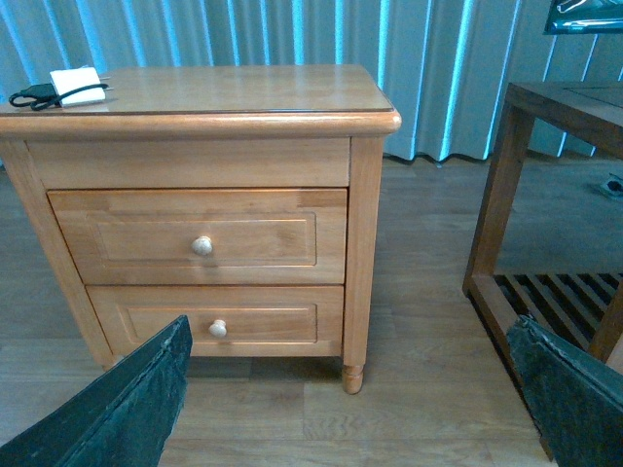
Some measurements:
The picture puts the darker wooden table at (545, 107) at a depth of 57.2 cm.
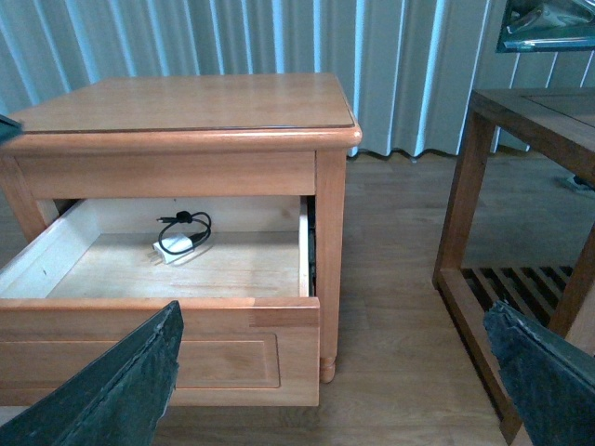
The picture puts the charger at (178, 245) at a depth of 55.7 cm.
